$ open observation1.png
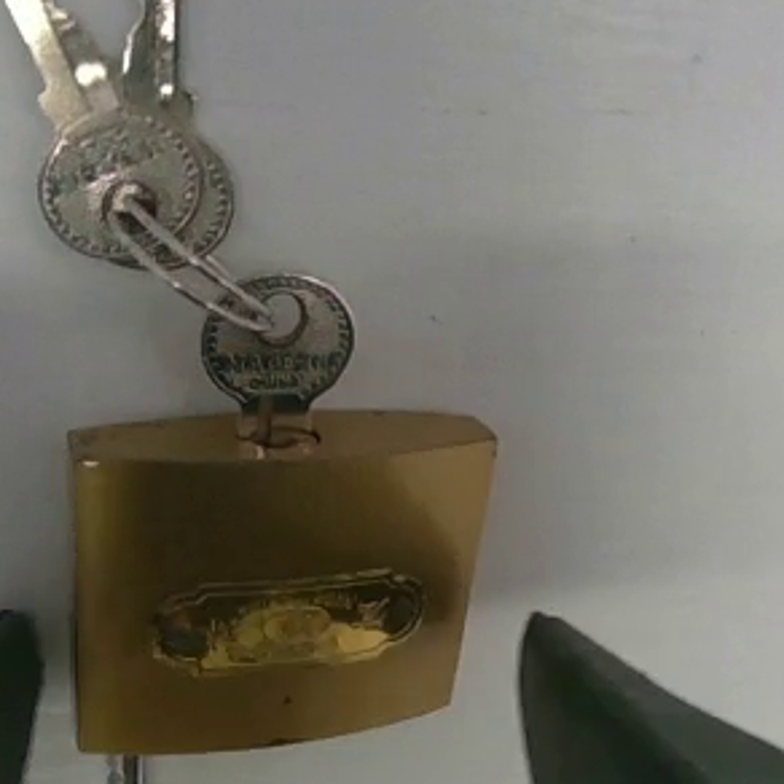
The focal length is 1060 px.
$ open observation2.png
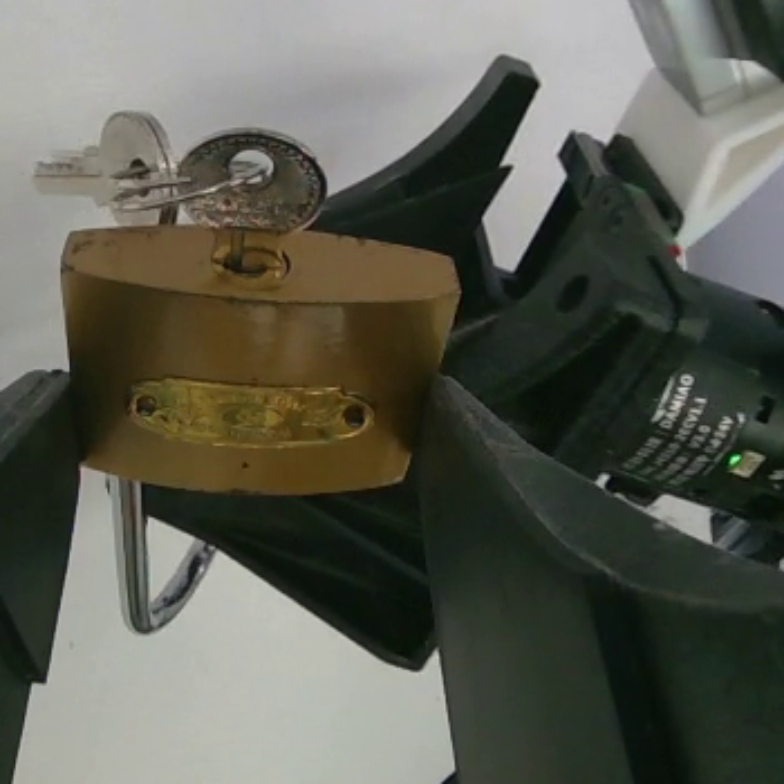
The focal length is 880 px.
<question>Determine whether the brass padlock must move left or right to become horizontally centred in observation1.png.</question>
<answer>right</answer>
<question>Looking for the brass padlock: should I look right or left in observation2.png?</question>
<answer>left</answer>
